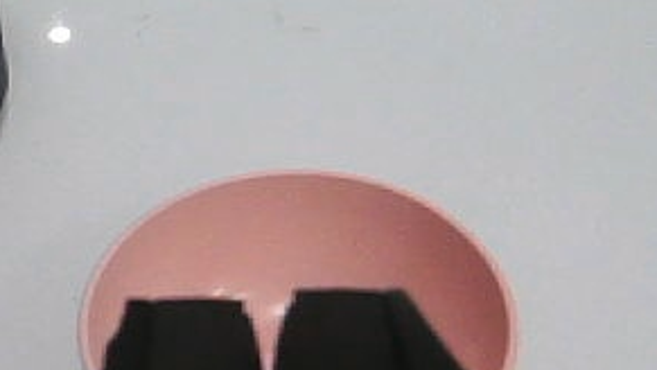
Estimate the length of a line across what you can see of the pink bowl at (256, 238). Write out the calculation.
Actual span ~ 13.0 cm
Opposite edges: (98, 270), (506, 288)
Span in pixels = sqrt((506 - 98)**2 + (288 - 270)**2) = 408 px
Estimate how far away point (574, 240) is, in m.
0.454
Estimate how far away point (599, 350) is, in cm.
40.4
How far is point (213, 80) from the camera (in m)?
0.559
